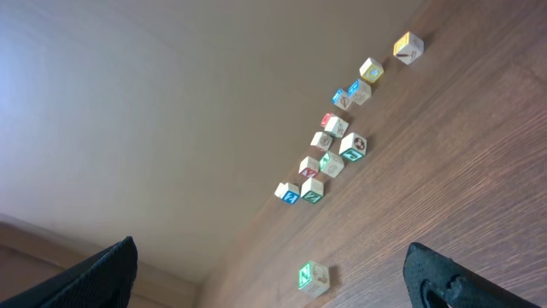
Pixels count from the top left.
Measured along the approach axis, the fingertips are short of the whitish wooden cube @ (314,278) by 0.185 meters.
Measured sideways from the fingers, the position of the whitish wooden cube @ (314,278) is 0.054 meters right.
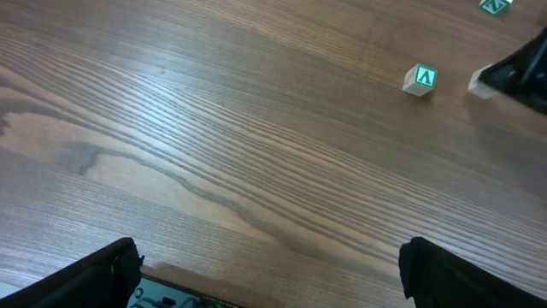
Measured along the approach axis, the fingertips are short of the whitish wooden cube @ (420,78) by 0.310 meters.
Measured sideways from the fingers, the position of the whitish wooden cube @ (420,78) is 0.198 meters right.
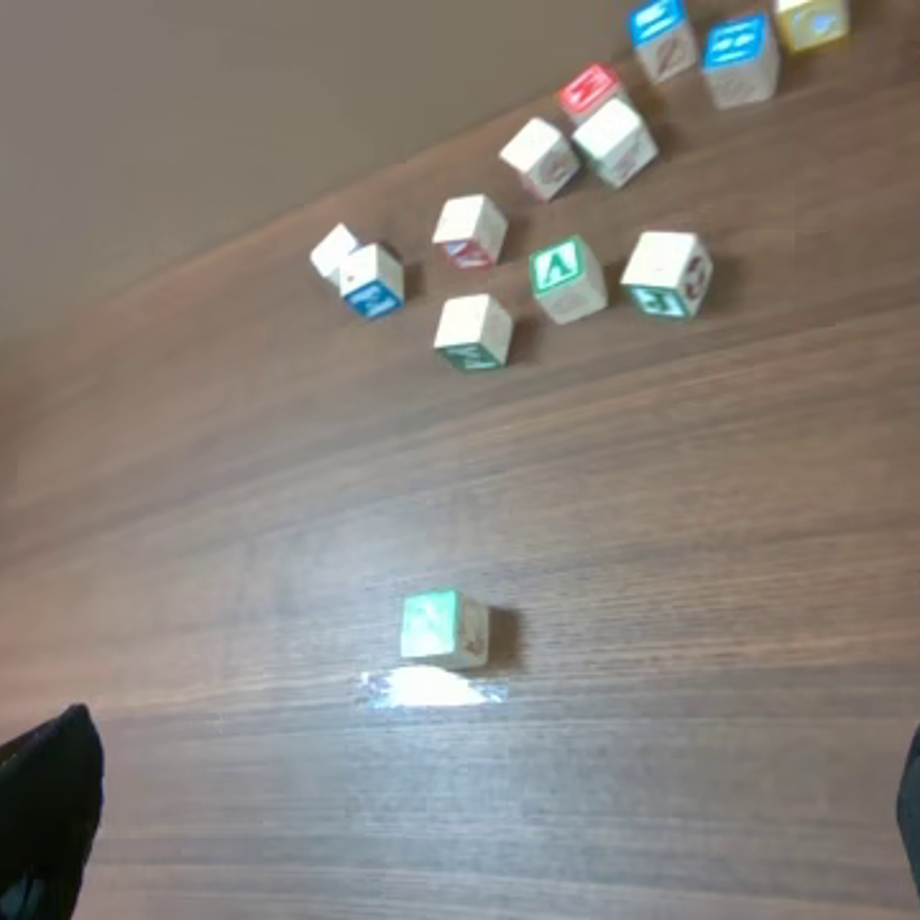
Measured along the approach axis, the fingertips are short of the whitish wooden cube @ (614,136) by 0.416 meters.
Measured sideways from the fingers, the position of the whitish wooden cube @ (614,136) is 0.060 meters right.
